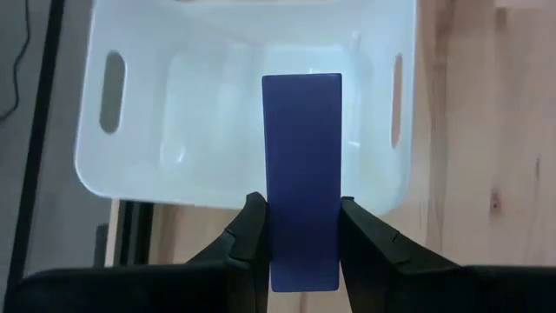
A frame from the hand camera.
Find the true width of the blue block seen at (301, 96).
2.3cm
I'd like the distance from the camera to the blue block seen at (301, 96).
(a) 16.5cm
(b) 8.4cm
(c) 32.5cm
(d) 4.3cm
(b) 8.4cm
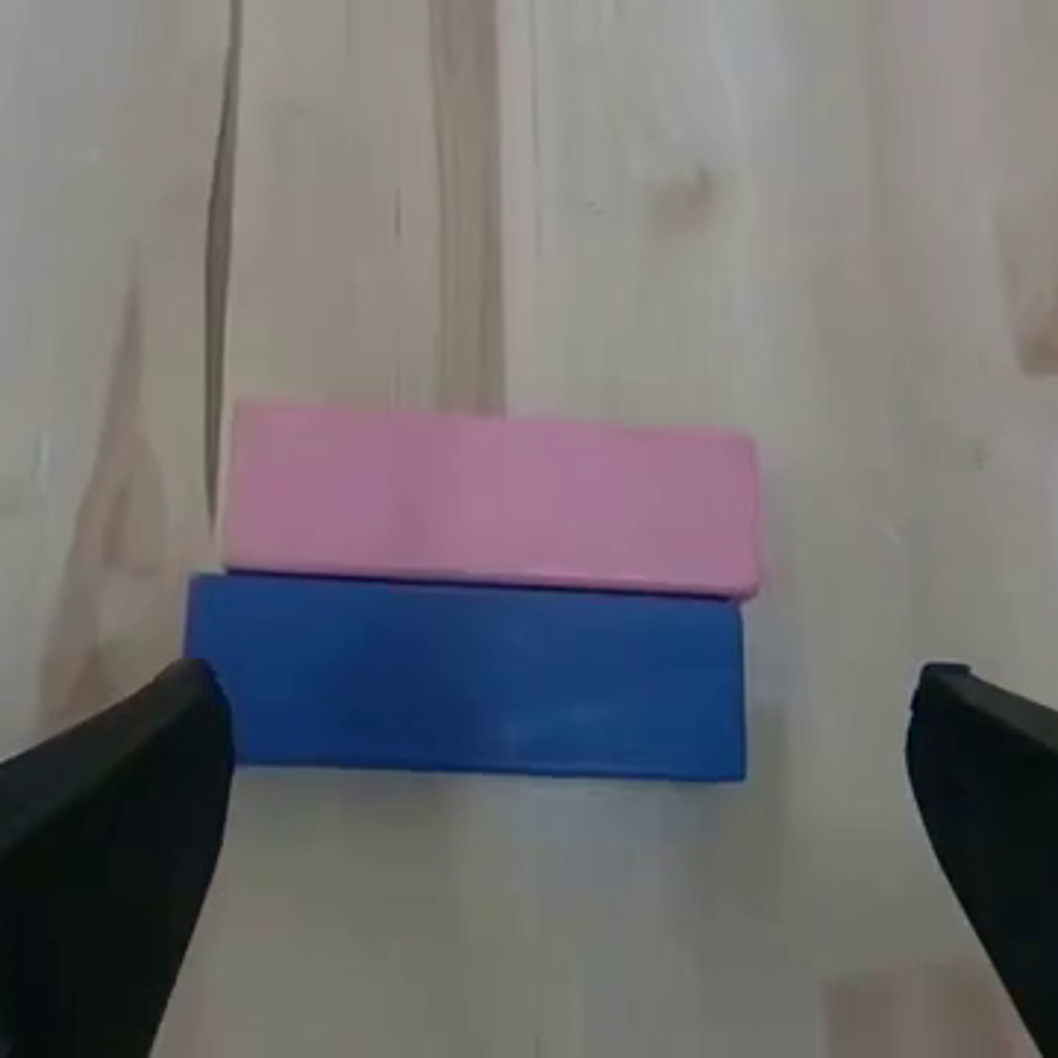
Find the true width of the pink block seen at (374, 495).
2.3cm
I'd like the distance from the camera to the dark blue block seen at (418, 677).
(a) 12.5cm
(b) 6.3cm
(a) 12.5cm
